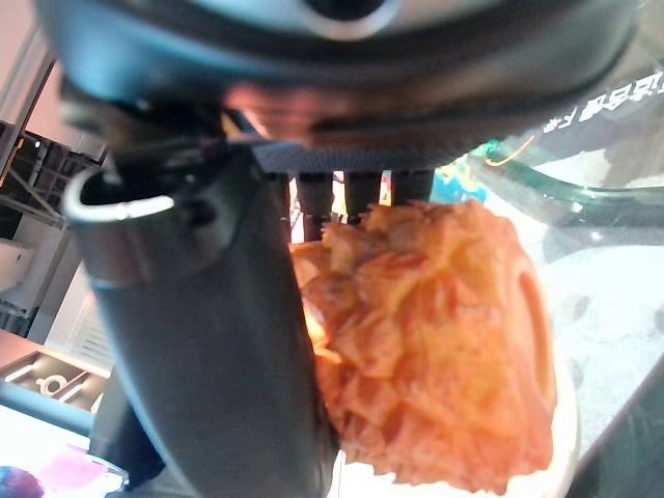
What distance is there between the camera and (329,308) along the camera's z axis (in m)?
0.086

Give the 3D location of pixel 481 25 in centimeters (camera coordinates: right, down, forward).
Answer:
(2.0, -3.1, 4.3)

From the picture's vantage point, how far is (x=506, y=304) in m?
0.085

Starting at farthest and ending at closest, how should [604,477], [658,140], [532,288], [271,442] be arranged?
[658,140] > [604,477] > [532,288] > [271,442]

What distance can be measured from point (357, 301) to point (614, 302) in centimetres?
29.9

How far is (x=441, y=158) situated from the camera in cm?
7.5

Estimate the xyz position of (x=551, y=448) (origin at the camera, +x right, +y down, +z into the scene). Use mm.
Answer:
(63, 56, 90)

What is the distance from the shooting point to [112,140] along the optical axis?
49mm

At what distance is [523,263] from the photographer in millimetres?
92

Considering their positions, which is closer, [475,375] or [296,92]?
[296,92]

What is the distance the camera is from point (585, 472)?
19.1 cm

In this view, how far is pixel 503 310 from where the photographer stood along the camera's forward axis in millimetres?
83

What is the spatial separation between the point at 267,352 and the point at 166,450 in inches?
1.12

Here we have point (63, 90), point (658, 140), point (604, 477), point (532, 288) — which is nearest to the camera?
point (63, 90)

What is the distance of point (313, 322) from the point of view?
0.087 m

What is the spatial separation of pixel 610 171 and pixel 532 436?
1.147ft

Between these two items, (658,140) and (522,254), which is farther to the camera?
(658,140)

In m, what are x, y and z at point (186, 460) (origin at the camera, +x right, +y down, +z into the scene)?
(-0.029, 0.041, 0.063)

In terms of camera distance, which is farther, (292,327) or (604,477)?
(604,477)

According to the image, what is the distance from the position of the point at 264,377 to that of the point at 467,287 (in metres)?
0.056

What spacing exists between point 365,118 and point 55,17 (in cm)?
4.4

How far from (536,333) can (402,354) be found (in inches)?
1.73

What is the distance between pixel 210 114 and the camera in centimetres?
5.0
